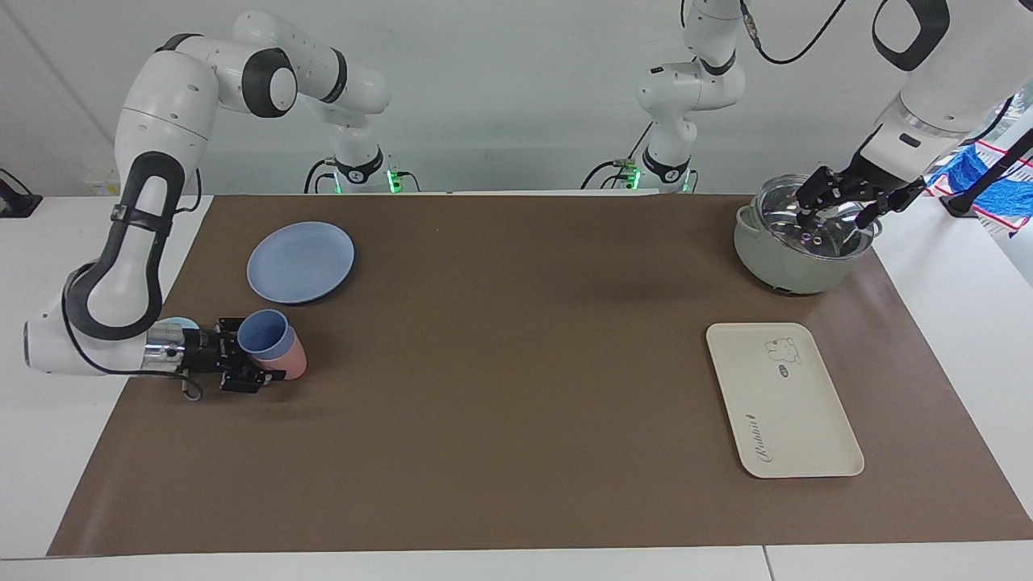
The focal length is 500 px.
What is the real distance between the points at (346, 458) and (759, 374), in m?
0.79
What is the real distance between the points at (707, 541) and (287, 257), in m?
0.99
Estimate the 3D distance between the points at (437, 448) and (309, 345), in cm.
33.7
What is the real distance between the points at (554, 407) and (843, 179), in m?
0.58
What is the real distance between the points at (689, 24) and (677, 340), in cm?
65.6
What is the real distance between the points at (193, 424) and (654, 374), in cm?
85.9
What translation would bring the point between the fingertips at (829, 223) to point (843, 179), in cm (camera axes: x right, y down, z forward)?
-3.6, -4.6, -8.7
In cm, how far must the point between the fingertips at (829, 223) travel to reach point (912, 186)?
10.8
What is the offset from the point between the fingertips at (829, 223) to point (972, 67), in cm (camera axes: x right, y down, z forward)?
-2.1, -11.8, -25.8
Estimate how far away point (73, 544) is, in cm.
77.6
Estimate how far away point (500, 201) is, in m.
1.24
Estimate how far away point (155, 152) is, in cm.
68.4
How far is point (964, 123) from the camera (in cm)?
52.9
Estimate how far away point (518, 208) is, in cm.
122.1
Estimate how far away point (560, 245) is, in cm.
115.5
